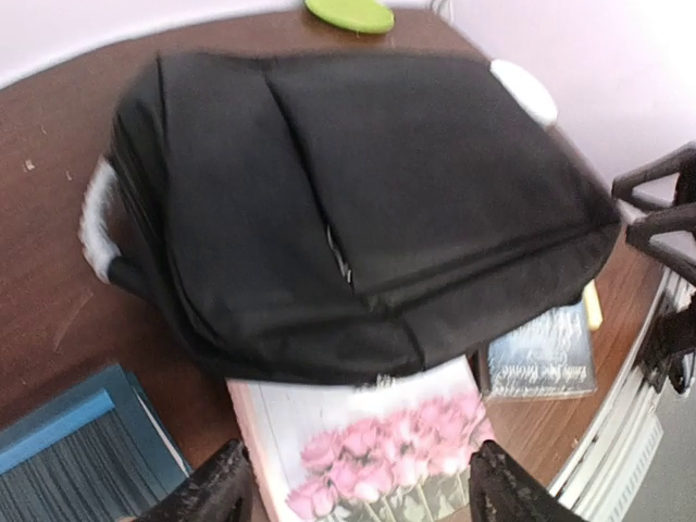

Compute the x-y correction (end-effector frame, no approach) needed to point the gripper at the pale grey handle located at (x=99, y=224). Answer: Left by 18.4 cm / up by 2.9 cm.
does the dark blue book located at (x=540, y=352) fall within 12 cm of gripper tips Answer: No.
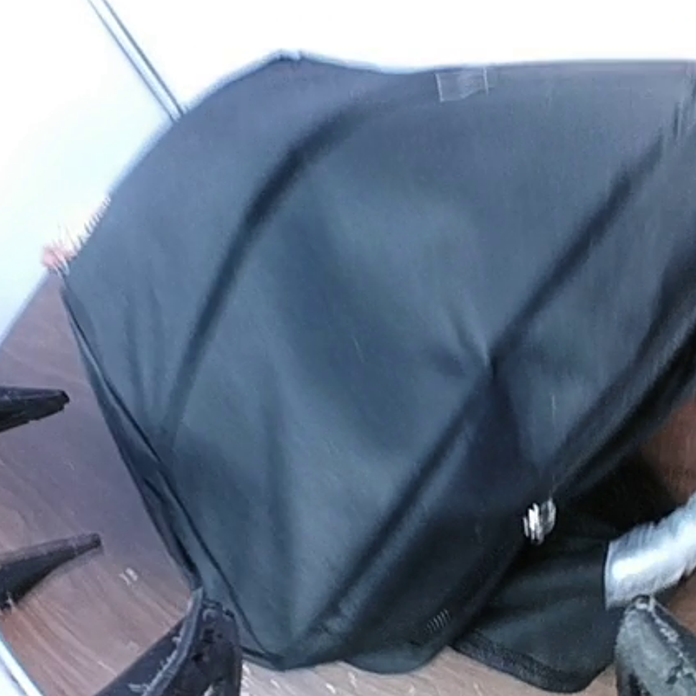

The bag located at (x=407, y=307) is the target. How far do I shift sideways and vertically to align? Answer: Left by 0.4 cm / up by 2.7 cm.
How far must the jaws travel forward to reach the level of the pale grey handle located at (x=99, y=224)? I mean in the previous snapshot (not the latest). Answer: Around 14.3 cm.
